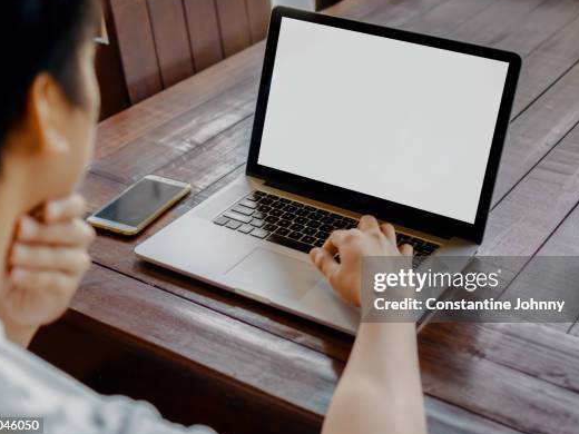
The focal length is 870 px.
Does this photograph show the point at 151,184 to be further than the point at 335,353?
Yes

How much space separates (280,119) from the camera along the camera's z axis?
1.32 m

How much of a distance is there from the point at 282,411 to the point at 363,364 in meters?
0.11

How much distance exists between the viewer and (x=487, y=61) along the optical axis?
1.16 meters

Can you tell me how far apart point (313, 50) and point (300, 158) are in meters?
0.16

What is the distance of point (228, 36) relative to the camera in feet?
6.85

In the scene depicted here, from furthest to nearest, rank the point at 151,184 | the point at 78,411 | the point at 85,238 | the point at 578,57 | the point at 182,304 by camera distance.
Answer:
the point at 578,57, the point at 151,184, the point at 182,304, the point at 85,238, the point at 78,411

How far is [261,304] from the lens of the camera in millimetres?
1126

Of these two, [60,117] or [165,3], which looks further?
[165,3]

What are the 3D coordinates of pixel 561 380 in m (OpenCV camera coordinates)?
(0.31, 0.19, 0.99)

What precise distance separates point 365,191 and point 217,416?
14.7 inches

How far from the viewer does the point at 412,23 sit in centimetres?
204

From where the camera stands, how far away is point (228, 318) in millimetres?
1103

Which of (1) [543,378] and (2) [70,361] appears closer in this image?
(1) [543,378]

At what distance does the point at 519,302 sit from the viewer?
1.12 meters

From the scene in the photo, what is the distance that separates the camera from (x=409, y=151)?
1.21 metres

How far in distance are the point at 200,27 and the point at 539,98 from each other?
782 millimetres

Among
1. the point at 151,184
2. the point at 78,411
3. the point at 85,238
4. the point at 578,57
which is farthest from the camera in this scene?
the point at 578,57

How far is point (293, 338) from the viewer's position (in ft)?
3.49

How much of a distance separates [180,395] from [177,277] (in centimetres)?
16

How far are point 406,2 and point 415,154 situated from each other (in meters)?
1.06

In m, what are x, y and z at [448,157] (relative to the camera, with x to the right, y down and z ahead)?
(0.22, -0.08, 1.18)

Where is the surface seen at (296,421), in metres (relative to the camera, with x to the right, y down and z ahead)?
(0.01, 0.23, 0.99)
